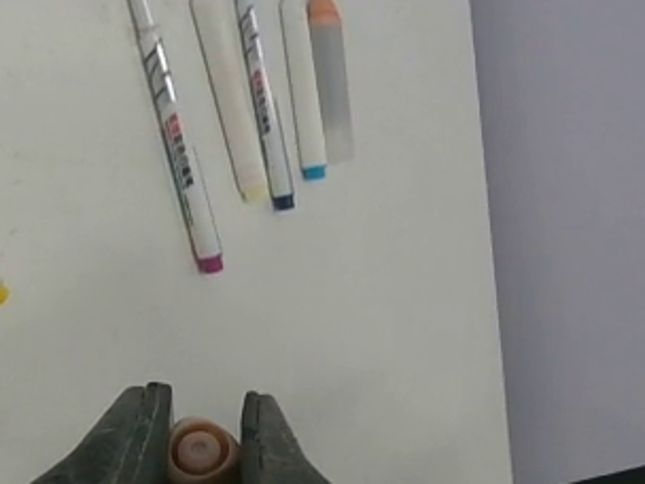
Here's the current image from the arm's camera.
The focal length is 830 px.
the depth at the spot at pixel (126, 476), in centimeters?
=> About 9.6 centimeters
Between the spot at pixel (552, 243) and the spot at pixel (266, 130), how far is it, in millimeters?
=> About 438 millimeters
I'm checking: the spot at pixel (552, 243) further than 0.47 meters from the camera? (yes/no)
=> Yes
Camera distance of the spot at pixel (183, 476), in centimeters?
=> About 12.5 centimeters
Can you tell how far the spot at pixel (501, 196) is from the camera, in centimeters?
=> About 79.3 centimeters
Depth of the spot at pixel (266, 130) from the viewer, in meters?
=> About 0.404 meters
